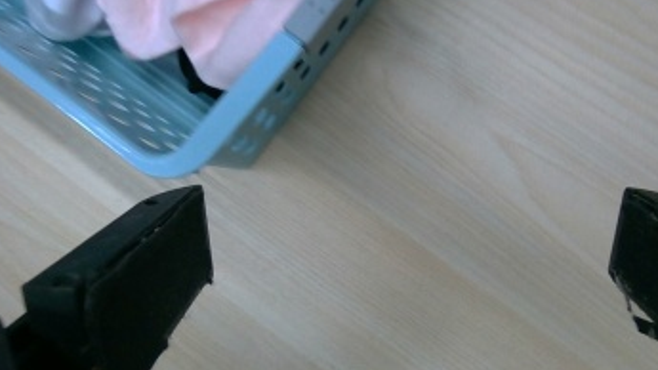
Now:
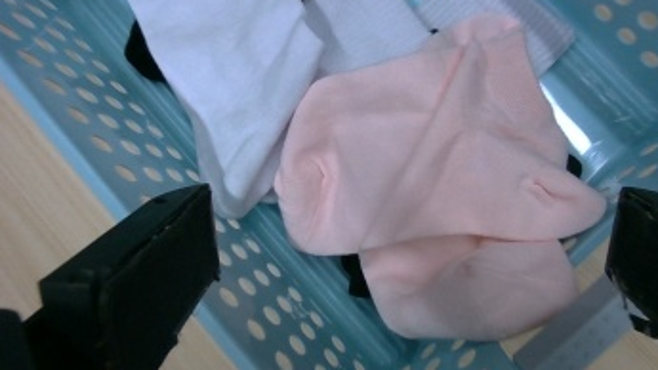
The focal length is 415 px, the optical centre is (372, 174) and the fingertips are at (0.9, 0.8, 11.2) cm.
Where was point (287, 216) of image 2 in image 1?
[114, 27]
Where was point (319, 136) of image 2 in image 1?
out of view
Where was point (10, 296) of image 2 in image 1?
out of view
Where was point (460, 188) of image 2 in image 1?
out of view
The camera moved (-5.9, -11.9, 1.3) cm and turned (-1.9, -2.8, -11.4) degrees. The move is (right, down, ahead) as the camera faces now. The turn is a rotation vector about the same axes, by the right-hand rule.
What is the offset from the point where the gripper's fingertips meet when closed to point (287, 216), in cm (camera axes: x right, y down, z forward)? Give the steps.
Match in image 1: (114, 27)
Lens distortion: small
Without the rotation = (114, 27) rotated by (1.9, 2.8, 11.4) degrees = (172, -30)
Shift in y = -30 - 216 = -246 px
Pixels from centre = -30 - 174 = -204 px
Depth = (focal length · move down - pixels from centre · move ahead) / shift = (415 · (-11.9) - (-204) · 1.3) / (-246) = (-4938.5 - (-265.2)) / (-246) = -4673.3 / (-246) = 19.0 cm
Right of the camera = (x - centre x) · depth / focal length = (287 - 372) · 19.0 / 415 = -3.9 cm
Down from the camera = (y - centre y) · depth / focal length = (216 - 174) · 19.0 / 415 = 1.9 cm
Offset = (right, down, depth) - fingertips = (-3.9, 1.9, 19.0) - (0.9, 0.8, 11.2) = (-4.8, 1.1, 7.8) cm
If I closed now, would that point be between the fingertips? no
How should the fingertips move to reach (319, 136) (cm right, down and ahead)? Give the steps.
Match in image 1: out of view, so can't triangulate
Depth by eye ≈ 18.7 cm
Right of the camera = (x - centre x) · depth / focal length = (319 - 372) · 18.7 / 415 = -2.4 cm
Down from the camera = (y - centre y) · depth / focal length = (136 - 174) · 18.7 / 415 = -1.7 cm
Offset = (right, down, depth) - fingertips = (-2.4, -1.7, 18.7) - (0.9, 0.8, 11.2) = (-3.3, -2.5, 7.5) cm
If I closed now, would that point be between the fingertips? no
